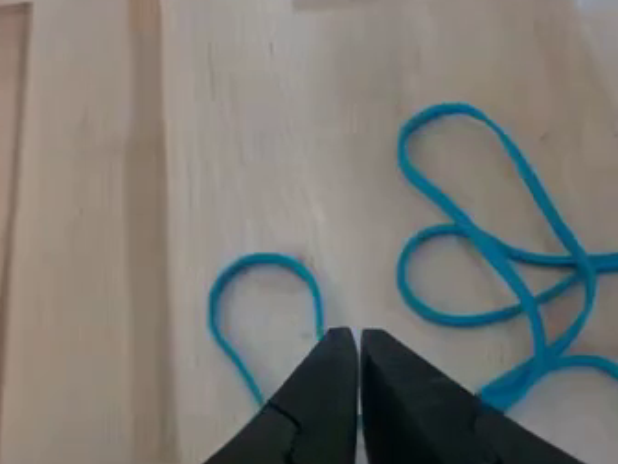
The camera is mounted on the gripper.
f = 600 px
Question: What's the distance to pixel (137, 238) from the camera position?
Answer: The depth is 6.4 inches.

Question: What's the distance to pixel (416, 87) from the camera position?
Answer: The depth is 7.2 inches.

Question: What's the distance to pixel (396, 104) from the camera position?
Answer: The depth is 7.1 inches.

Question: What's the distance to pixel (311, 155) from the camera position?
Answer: The depth is 6.8 inches.

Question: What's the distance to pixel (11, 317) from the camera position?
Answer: The depth is 6.1 inches.

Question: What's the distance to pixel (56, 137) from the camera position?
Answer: The depth is 7.0 inches.

